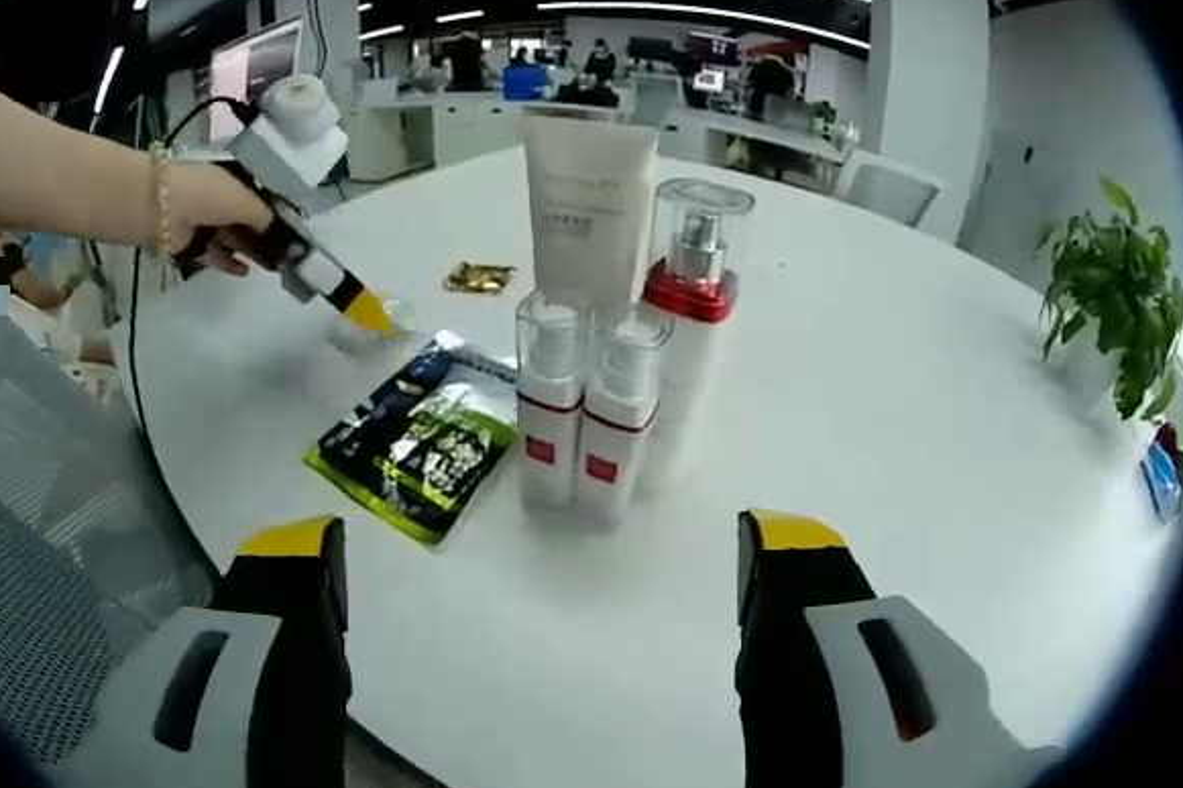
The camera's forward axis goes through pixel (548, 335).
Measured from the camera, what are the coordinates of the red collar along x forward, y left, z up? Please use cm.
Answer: 16.5, -6.1, 1.5
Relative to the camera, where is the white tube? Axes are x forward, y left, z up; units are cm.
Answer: 18.2, -2.1, 5.4
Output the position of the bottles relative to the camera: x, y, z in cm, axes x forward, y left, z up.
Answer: 18.3, -0.4, -3.9
